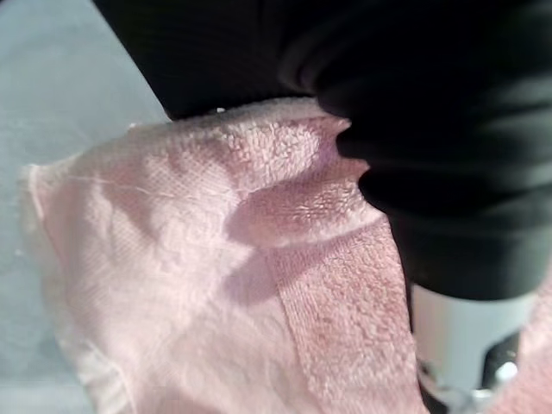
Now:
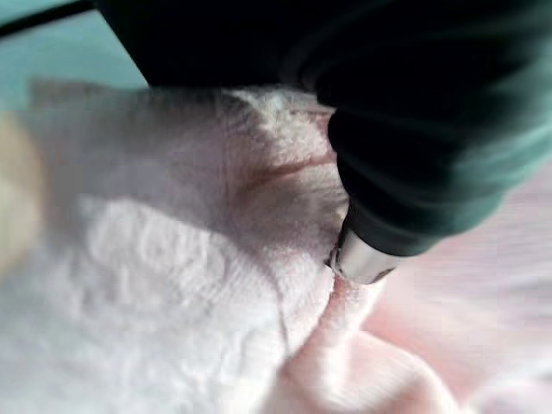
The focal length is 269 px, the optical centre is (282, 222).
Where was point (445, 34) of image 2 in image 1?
on the gripper
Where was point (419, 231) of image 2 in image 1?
on the gripper
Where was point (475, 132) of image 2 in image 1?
on the gripper
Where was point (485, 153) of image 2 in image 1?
moved
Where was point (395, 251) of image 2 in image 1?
on the gripper
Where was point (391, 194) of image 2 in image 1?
on the gripper
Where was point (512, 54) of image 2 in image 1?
on the gripper
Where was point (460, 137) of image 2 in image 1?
on the gripper
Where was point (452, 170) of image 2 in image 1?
on the gripper
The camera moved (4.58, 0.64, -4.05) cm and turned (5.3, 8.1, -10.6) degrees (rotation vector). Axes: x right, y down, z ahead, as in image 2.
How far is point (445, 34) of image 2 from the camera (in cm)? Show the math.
In image 1: it moves with the camera, so can't triangulate
Depth by eye ≈ 4.1 cm
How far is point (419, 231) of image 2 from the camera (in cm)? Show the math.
In image 1: it moves with the camera, so can't triangulate
Depth by eye ≈ 7.3 cm
